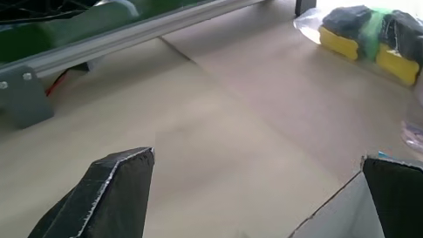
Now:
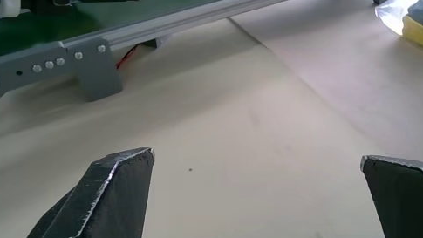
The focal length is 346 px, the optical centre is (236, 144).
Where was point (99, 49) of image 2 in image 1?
[25, 77]
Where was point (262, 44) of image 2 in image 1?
[192, 60]
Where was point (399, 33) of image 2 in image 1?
[317, 42]
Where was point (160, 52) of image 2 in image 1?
[92, 75]
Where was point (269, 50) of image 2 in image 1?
[199, 65]
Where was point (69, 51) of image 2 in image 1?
out of view
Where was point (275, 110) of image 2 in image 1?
[205, 122]
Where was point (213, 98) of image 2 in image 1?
[145, 115]
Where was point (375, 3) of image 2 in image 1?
[296, 15]
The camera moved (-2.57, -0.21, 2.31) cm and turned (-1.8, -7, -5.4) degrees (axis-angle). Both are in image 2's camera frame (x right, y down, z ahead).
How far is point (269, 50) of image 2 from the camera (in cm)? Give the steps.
Match in image 1: (199, 65)
Lens distortion: small
Without the rotation = (199, 65) rotated by (1.8, 7, 5.4) degrees = (249, 53)
Shift in x = 249 − 269 = -20 px
Pixels from centre = 249 − 236 = 13 px
Depth = (focal length × move right − pixels from centre × move ahead) ÷ shift = (346 × (-2.57) − 13 × 2.31) ÷ (-20) = (-889.22 − 30.03) ÷ (-20) = -919.25 ÷ (-20) = 46.0 cm
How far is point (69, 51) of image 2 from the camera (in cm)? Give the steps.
Match in image 1: out of view, so can't triangulate
Depth by eye ≈ 31.8 cm
